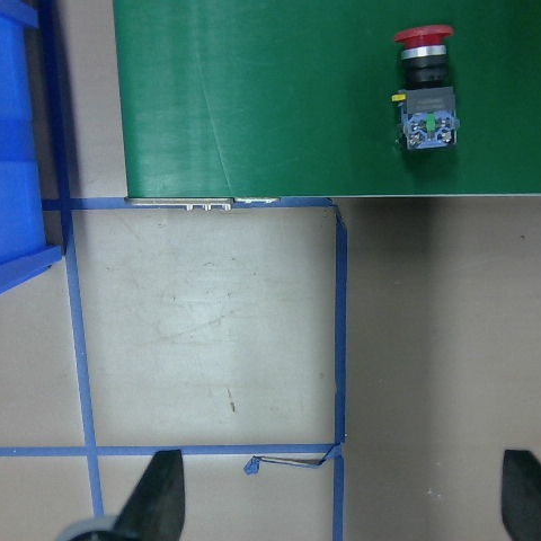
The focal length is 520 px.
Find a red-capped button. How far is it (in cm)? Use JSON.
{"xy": [420, 36], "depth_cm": 34.4}
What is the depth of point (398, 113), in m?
0.37
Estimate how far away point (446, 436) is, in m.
0.51
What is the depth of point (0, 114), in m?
0.39
